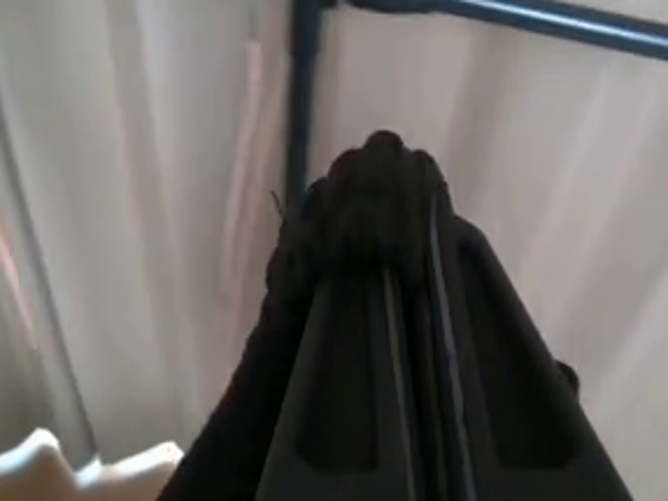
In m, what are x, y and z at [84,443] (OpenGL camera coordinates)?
(-0.459, -0.357, -1.389)

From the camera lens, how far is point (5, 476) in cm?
147.5

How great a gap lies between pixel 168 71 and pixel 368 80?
213mm

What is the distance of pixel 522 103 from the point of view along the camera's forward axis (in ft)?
2.518

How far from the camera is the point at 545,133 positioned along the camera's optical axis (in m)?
0.788

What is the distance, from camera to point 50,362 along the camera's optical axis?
3.916 feet

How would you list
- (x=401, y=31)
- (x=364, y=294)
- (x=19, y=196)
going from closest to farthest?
(x=364, y=294) < (x=401, y=31) < (x=19, y=196)

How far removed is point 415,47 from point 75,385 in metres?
0.837

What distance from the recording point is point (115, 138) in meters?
0.903

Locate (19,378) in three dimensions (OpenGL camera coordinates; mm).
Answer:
(-562, -230, -1353)

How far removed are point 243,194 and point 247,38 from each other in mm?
215

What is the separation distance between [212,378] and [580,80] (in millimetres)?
727

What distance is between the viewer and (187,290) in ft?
3.421

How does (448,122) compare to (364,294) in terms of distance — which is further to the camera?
(448,122)

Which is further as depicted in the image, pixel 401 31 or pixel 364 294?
pixel 401 31

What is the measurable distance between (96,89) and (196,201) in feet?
0.575

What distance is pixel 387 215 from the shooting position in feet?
0.329

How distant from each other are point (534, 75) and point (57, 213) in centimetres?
61.5

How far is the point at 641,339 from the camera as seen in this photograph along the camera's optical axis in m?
0.970

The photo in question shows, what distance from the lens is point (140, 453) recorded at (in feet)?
4.783

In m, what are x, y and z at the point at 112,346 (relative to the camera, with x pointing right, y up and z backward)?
(-0.351, -0.152, -1.202)

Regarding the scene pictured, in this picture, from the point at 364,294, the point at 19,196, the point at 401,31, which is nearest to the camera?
the point at 364,294
